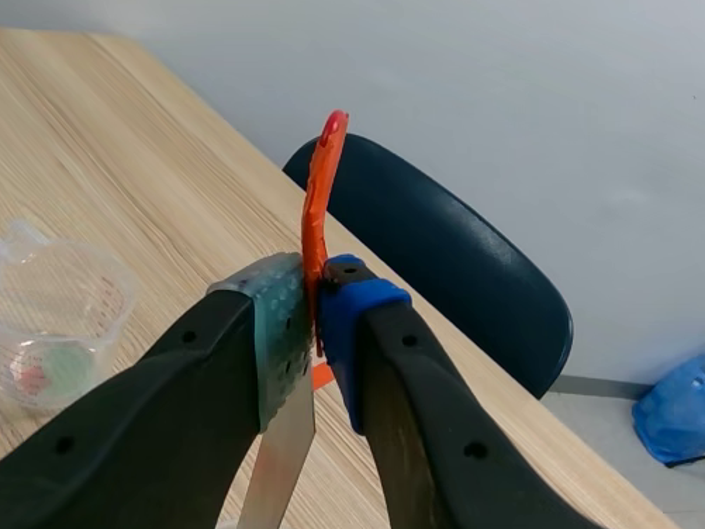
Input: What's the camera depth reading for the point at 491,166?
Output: 1.123 m.
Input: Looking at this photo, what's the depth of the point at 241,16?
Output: 0.866 m.
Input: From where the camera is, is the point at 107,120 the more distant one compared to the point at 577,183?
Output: No.
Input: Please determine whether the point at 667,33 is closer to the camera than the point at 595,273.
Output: Yes.
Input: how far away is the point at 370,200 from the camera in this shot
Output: 0.708 m.
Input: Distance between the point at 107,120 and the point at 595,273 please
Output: 1.177 m.
